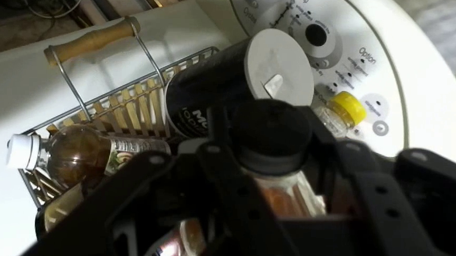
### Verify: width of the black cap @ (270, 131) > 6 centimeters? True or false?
False.

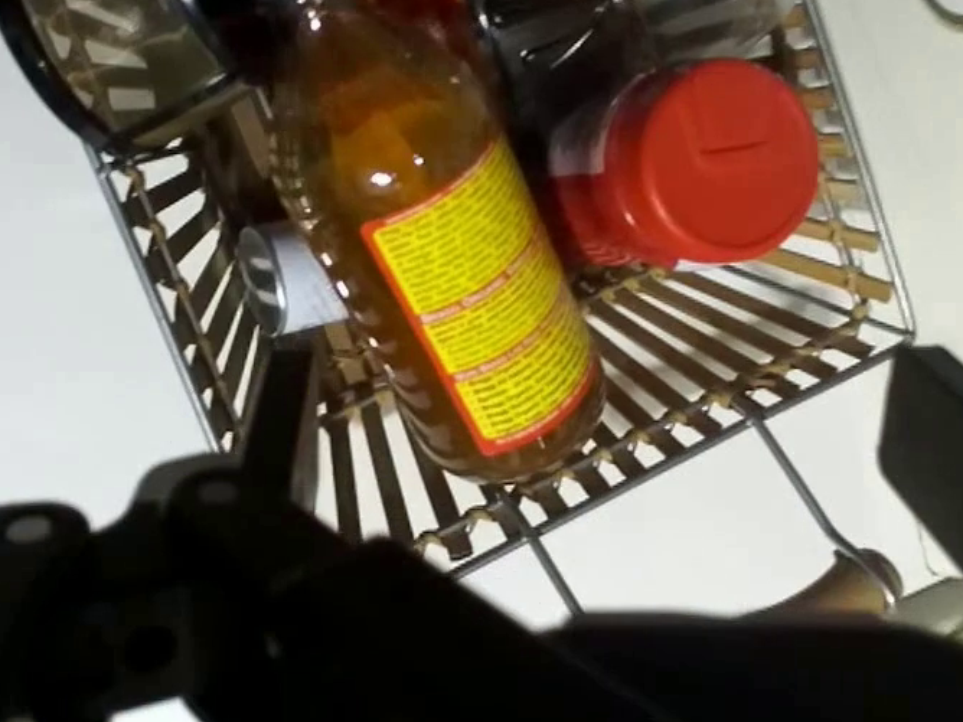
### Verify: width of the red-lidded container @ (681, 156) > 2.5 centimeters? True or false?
True.

